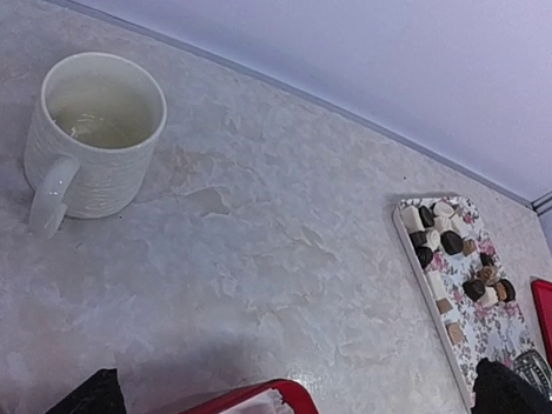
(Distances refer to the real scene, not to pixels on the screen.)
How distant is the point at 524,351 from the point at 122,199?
58.4cm

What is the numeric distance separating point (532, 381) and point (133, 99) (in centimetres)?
62.1

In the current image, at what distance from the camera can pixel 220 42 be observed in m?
0.482

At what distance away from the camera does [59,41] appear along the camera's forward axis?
35.6 centimetres

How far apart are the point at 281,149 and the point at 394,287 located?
0.650 feet

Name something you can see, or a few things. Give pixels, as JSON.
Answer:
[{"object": "cream ribbed mug", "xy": [93, 141]}]

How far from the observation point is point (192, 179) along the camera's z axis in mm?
370

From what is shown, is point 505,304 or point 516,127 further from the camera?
point 516,127

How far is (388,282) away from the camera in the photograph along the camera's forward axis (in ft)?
1.456

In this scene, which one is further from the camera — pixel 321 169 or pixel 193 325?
pixel 321 169

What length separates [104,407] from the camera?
0.288 feet

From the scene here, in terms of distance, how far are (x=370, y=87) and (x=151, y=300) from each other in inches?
16.29

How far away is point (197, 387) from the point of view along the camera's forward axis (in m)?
0.283

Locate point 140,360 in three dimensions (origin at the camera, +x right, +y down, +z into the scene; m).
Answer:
(-0.096, 0.109, 0.271)

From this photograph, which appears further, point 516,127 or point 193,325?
point 516,127

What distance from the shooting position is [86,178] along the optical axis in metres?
0.253

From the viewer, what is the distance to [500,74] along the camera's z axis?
531 mm

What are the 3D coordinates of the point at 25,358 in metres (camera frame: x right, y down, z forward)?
(-0.164, 0.100, 0.227)
